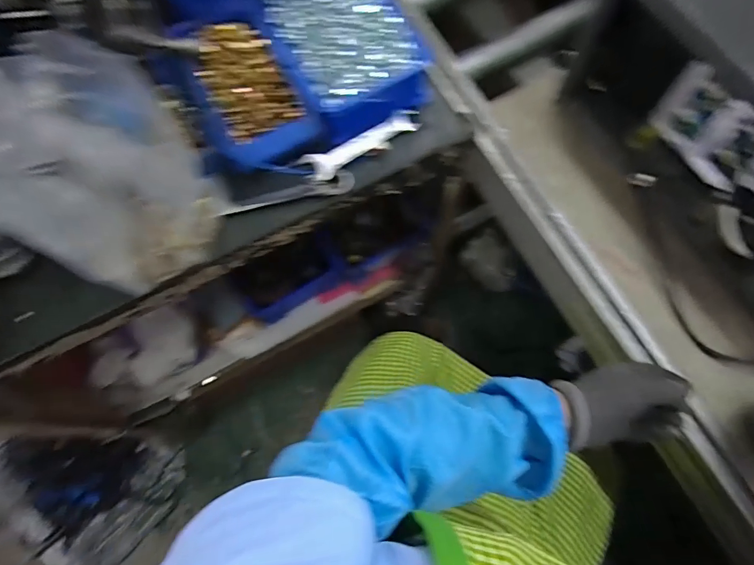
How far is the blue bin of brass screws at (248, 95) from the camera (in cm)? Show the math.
Edges: (205, 23), (283, 171)
Physical size across the view: about 20.2 cm
Apparent size = sqrt((283 - 205)^2 + (171 - 23)^2) = 167 px
Focal length: about 410 px
Distance from the camera = focal length * physical size / apparent size = 410 * 20.2 / 167 = 49.6 cm
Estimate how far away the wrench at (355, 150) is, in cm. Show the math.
Edges: (297, 167), (417, 113)
Physical size across the view: about 16.6 cm
Apparent size = sqrt((417 - 297)^2 + (167 - 113)^2) = 132 px
Distance from the camera = focal length * physical size / apparent size = 410 * 16.6 / 132 = 51.6 cm
